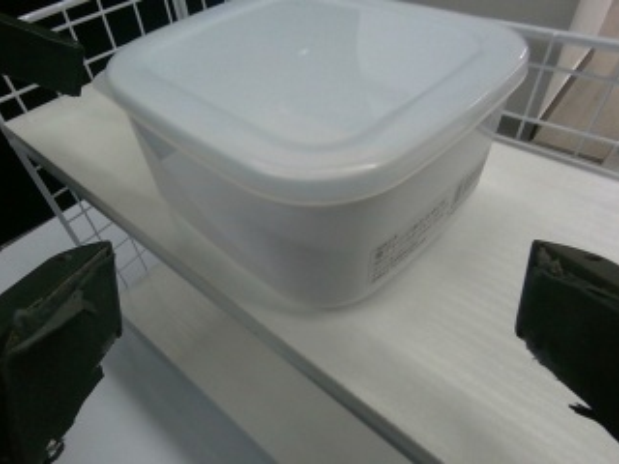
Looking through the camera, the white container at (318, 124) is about 12 cm away.
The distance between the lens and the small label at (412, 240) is 15 cm.
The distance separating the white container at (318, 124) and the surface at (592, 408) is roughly 9 cm.
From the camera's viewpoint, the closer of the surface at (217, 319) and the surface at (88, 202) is the surface at (88, 202).
